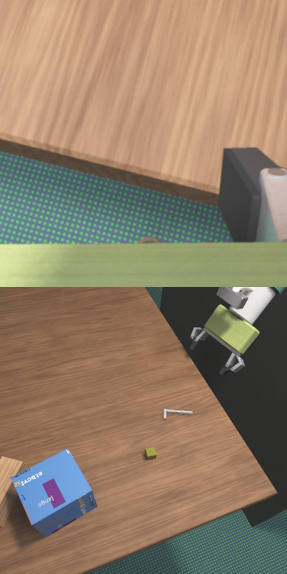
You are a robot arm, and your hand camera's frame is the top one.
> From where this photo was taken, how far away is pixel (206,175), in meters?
0.165m
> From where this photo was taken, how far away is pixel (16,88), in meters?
0.172m
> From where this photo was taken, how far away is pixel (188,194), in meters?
0.180m
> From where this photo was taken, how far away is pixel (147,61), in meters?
0.177m
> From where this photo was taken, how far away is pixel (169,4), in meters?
0.184m
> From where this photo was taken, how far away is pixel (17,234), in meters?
0.929m
